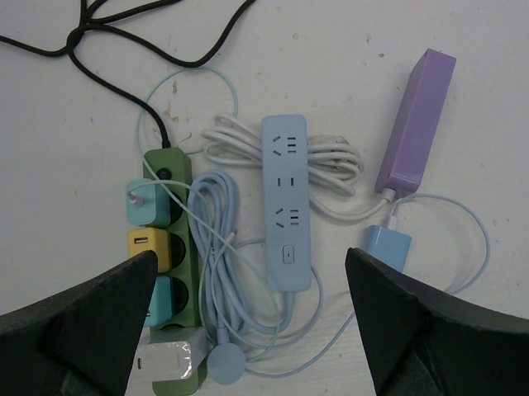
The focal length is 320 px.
### Would choosing the teal plug at pixel x=147, y=201 be an error if the request was for whichever of the teal plug at pixel x=147, y=201 and the purple power strip at pixel x=402, y=167 is further right in the image?
a. yes
b. no
a. yes

### If a tool must reach the yellow plug at pixel x=147, y=238 from the side not facing the blue power strip at pixel x=283, y=132, is that right or left, from the camera's view?
a. right
b. left
b. left

### Approaching the blue power strip at pixel x=283, y=132 to sweep it over to the yellow plug at pixel x=147, y=238: come at it from the right or left, in camera terms?
a. left
b. right
b. right

### Moving the purple power strip at pixel x=402, y=167 away from the photo's centre by pushing: which side is the pusher on, right or left?
a. left
b. right
a. left

### Reading the picture as a north-up map, is the light-blue block at pixel x=160, y=311 further south than the teal plug at pixel x=147, y=201?
a. yes
b. no
a. yes

